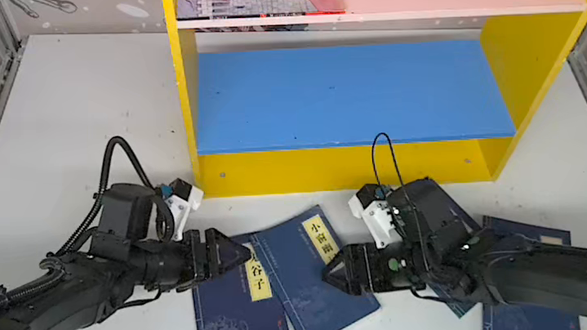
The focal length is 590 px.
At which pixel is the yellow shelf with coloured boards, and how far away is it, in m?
(453, 26), 1.256 m
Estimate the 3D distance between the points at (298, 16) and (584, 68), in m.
0.83
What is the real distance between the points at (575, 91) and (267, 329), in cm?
74.7
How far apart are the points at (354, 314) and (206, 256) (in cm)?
24.1
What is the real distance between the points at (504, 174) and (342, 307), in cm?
37.0
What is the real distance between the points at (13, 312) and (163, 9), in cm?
33.7
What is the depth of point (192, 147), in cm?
88.0
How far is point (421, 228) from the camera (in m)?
0.71
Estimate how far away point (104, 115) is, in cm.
110.5
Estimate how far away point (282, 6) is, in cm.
69.1
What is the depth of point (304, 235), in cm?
92.7
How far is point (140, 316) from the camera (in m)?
0.87
